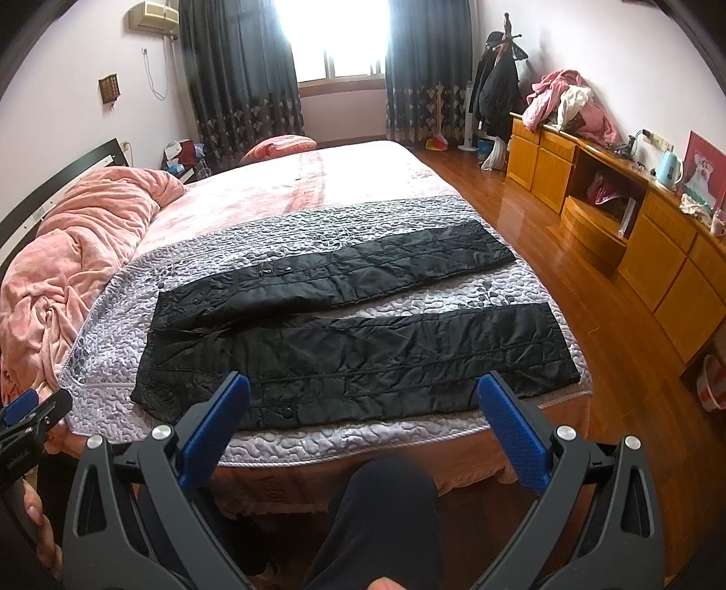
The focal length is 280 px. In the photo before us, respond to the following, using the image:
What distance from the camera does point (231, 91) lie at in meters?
2.216

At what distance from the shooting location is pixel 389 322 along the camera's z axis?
534mm

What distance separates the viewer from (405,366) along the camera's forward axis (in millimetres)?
473

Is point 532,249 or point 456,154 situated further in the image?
point 456,154

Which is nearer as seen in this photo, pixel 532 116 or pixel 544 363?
pixel 544 363

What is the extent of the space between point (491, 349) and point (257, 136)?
331.7cm

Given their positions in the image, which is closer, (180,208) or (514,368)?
(514,368)

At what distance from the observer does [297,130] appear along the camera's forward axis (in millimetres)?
2705

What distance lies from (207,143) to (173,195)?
6.351 ft

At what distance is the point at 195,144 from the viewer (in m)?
2.081

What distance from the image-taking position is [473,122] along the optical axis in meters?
2.785

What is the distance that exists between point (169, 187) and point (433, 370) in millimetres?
1655

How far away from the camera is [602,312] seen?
1.065 metres

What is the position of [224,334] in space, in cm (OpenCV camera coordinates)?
(-29.0, 7.6, 52.5)

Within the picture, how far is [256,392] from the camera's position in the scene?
0.454 m

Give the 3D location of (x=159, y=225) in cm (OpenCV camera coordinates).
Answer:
(-99.4, -35.0, 105.3)

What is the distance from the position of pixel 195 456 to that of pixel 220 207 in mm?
1235

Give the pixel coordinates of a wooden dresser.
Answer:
(635, 226)
